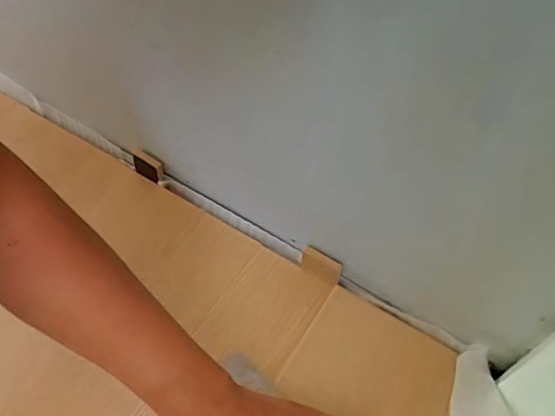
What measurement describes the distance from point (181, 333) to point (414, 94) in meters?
0.246

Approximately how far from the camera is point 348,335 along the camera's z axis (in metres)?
0.500

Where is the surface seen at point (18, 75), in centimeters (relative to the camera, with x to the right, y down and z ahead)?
(-57.0, -29.2, 104.6)

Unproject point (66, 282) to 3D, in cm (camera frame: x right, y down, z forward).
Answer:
(-14.6, 5.2, 33.9)

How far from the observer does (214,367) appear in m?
0.398

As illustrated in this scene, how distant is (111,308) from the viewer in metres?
0.354

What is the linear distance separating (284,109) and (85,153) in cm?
37.6

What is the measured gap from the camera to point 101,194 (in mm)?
647

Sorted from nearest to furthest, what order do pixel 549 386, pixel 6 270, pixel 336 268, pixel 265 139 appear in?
pixel 6 270, pixel 549 386, pixel 265 139, pixel 336 268

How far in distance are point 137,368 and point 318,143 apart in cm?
22.4

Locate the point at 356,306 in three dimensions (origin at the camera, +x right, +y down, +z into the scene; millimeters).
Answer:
(79, 98, 514)

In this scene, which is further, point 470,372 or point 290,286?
point 290,286

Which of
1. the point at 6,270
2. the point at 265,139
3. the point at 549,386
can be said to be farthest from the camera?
the point at 265,139

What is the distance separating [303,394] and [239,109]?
26.7 centimetres

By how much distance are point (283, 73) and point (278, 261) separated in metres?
0.261

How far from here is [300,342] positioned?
0.500 metres

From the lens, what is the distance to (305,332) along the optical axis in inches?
19.91

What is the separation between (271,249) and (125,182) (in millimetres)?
217

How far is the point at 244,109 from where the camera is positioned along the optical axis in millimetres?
414

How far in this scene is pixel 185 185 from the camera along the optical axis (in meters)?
0.586

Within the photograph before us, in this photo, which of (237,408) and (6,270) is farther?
(237,408)

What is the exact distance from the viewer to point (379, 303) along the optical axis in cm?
50.9

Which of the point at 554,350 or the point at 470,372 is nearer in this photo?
the point at 554,350
